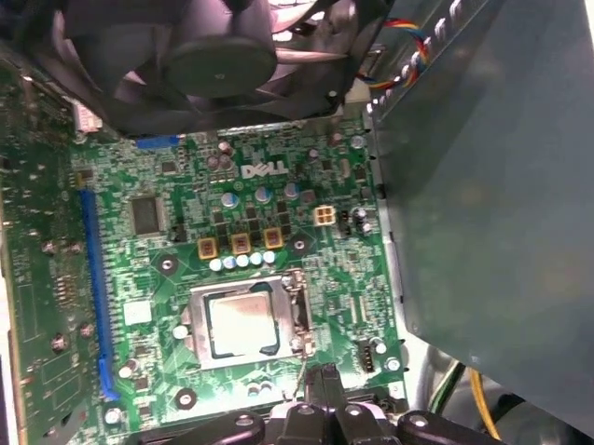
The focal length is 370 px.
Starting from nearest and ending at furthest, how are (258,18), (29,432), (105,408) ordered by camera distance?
(258,18)
(29,432)
(105,408)

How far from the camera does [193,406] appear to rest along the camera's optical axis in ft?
0.663

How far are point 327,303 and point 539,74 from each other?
152 millimetres

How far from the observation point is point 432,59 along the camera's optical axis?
0.490 ft

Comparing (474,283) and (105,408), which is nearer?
(474,283)

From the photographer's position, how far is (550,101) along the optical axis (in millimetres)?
96

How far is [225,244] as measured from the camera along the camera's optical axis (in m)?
0.210

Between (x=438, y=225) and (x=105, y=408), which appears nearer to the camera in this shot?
(x=438, y=225)

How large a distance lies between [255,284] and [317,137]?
0.307 ft

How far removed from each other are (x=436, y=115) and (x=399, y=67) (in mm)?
41

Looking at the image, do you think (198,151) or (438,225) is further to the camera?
(198,151)

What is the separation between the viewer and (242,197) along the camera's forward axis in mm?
213

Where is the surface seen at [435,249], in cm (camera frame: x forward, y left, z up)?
(17.4, -6.5, -1.3)

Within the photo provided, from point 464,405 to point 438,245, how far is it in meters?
0.124

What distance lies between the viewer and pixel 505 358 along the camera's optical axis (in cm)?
12.9

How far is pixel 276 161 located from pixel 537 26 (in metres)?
0.143

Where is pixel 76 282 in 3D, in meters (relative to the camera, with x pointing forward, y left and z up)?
(0.177, 0.107, -0.029)

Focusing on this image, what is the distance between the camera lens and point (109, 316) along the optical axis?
0.201 m

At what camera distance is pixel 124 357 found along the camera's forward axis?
201mm

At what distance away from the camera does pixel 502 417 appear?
0.745 feet

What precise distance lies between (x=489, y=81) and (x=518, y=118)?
19 mm

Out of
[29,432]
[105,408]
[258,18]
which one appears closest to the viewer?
[258,18]

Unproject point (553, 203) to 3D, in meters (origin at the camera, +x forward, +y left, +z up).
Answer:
(0.099, -0.070, 0.005)
